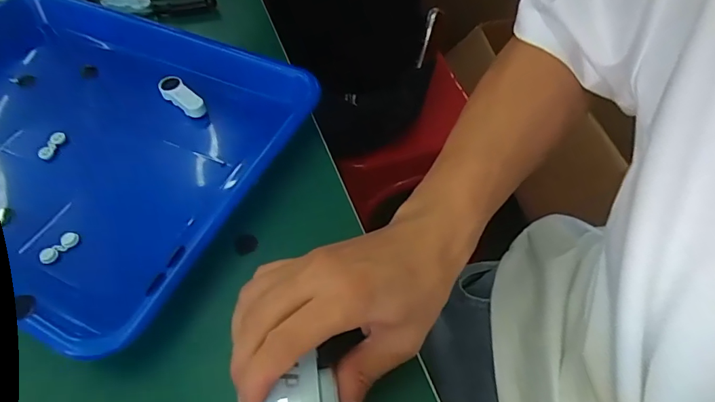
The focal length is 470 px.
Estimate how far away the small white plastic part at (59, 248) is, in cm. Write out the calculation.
Opposite edges: (40, 262), (78, 234)
Real size ~ 3.0 cm
Size in the image = sqrt((78 - 40)**2 + (262 - 234)**2) = 47 px
Depth = focal length * real size / size in the image = 470 * 3.0 / 47 = 30.0 cm
